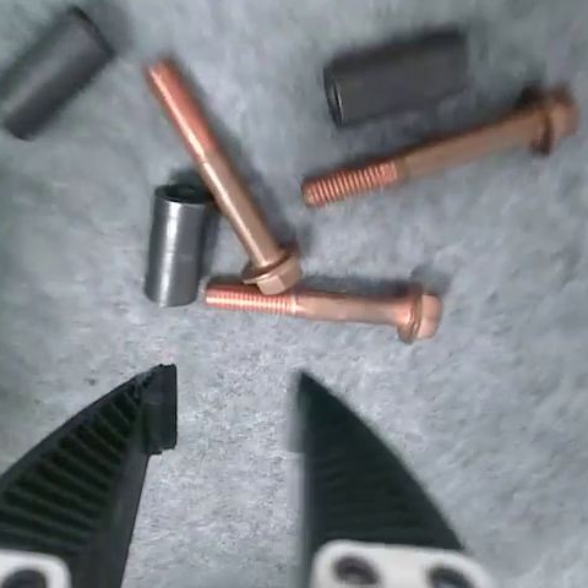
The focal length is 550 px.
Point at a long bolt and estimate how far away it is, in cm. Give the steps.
Position in the image: (272, 270)
Edges: (147, 74), (283, 290)
Span in pixels = √((283 − 147)² + (290 − 74)²) = 255 px
Physical span ≈ 7.2 cm
Depth = focal length × physical span / span in pixels = 550 × 7.2 / 255 = 15.5 cm
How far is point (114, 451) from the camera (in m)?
0.10
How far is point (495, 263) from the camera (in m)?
0.18
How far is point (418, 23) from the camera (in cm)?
15.0
